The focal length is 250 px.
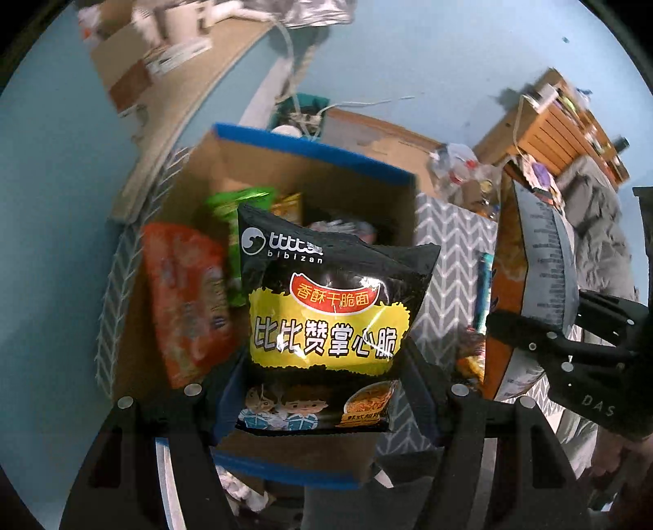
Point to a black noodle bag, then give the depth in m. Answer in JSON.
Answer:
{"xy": [326, 322], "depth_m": 0.089}

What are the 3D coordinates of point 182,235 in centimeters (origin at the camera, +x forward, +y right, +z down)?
(20.3, -13.1, -3.6)

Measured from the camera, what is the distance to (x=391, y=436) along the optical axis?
10.51 inches

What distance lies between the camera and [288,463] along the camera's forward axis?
0.564 feet

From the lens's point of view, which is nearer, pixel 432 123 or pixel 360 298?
pixel 360 298

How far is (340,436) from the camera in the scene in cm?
24.2

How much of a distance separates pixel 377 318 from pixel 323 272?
0.026 m

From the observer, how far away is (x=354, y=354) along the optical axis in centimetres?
9.1

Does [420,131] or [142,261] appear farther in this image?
[420,131]

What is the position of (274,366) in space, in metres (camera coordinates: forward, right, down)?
(0.086, -0.018, 0.033)

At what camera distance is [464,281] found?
33.8 centimetres

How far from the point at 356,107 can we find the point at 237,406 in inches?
57.50

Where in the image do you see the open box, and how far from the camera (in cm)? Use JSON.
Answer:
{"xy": [314, 151], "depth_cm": 22.7}

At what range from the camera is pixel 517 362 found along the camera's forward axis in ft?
0.327

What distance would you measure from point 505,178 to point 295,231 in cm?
12.7

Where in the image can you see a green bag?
(236, 228)

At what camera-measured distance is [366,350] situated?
92 millimetres

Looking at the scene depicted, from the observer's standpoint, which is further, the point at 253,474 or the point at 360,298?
the point at 253,474

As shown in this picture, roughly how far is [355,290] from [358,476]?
0.182m

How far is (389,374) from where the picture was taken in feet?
0.315
